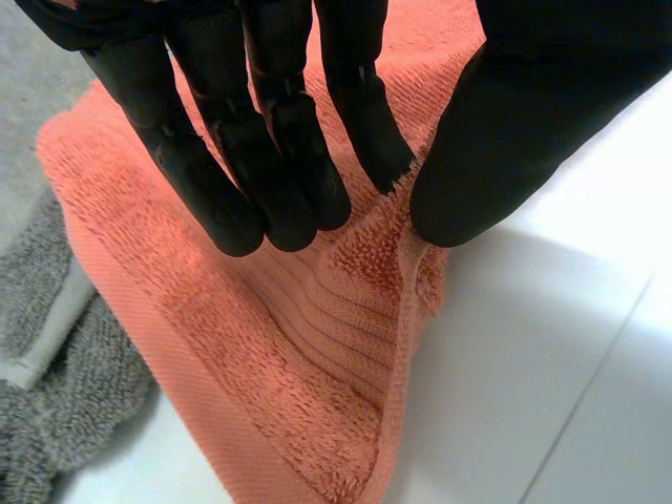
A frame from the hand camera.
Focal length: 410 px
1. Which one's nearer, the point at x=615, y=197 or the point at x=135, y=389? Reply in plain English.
Weighing the point at x=615, y=197 against the point at x=135, y=389 for camera distance, the nearer is the point at x=615, y=197.
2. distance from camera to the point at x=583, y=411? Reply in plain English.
The camera depth at the point at x=583, y=411 is 9.2 cm.
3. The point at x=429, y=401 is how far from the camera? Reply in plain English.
The point at x=429, y=401 is at a depth of 11.1 cm.
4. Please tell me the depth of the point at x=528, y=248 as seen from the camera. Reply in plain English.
The point at x=528, y=248 has a depth from the camera of 11.6 cm.
